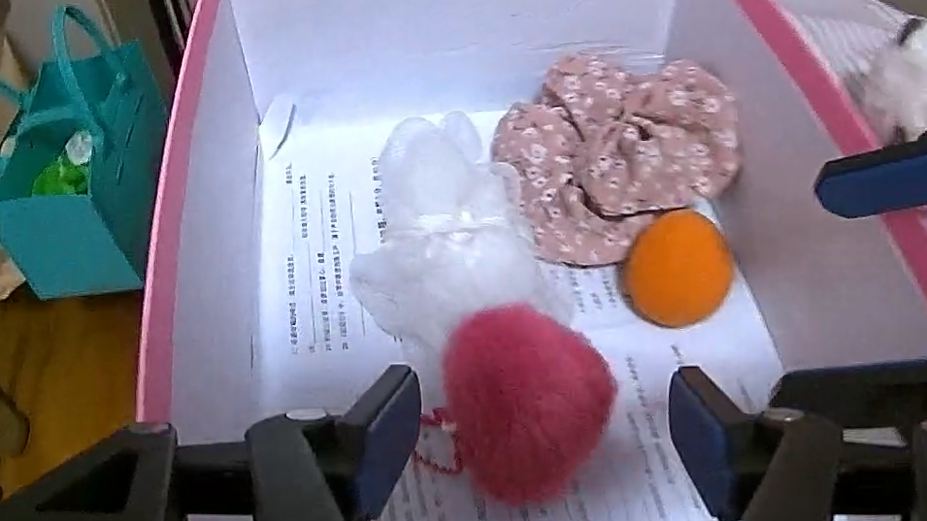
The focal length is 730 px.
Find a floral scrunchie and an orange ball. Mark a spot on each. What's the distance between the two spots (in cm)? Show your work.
Floral scrunchie: at (614, 169), depth ≈ 27.8 cm
Orange ball: at (674, 271), depth ≈ 26.0 cm
Difference in the image plane ≈ 4.3 cm
Depth difference = 27.8 - 26.0 = 1.8 cm
Distance = √(difference in the image plane² + depth difference²) = √(4.3² + 1.8²) = 4.7 cm
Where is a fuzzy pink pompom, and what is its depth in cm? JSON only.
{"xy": [529, 416], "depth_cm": 20.7}
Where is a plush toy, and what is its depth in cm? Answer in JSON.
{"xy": [915, 78], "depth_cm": 30.1}
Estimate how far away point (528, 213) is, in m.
0.283
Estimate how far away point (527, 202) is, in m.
0.286
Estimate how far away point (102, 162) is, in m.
0.725
